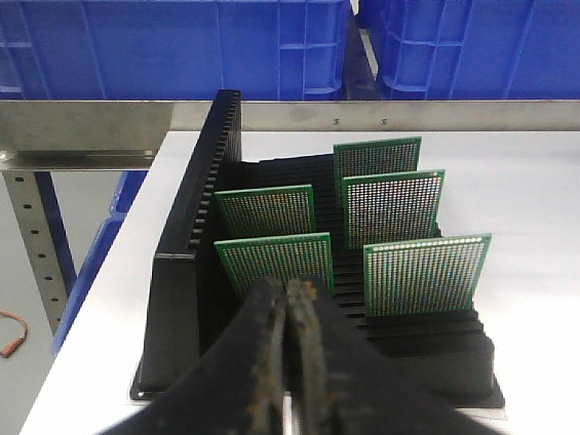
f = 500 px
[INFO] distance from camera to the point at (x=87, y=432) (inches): 11.0
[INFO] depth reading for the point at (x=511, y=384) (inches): 11.9
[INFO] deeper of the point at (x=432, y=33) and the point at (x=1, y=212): point at (x=1, y=212)
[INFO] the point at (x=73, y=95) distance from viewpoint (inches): 23.1
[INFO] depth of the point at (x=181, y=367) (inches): 11.1
